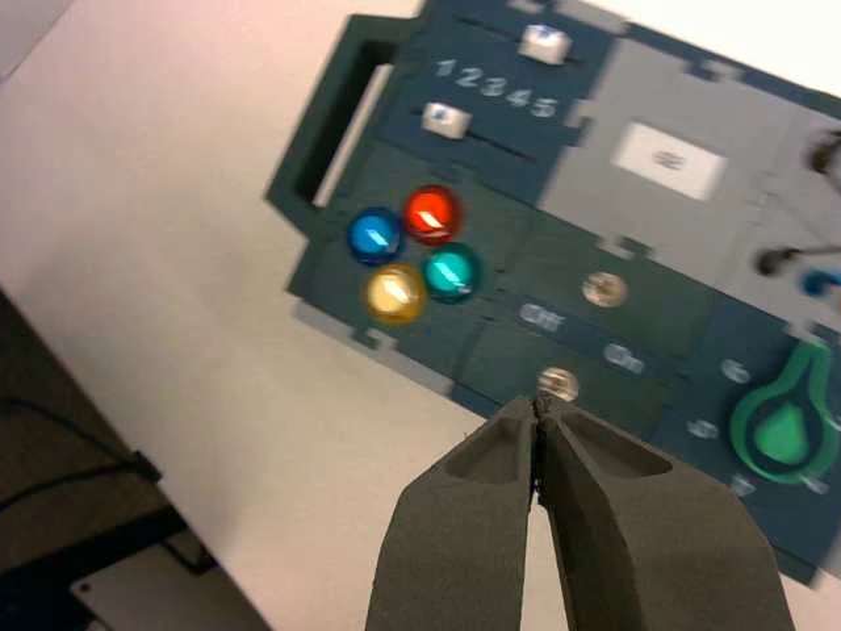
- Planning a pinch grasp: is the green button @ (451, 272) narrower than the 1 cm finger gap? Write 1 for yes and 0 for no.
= 0
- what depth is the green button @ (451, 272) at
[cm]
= 28.9
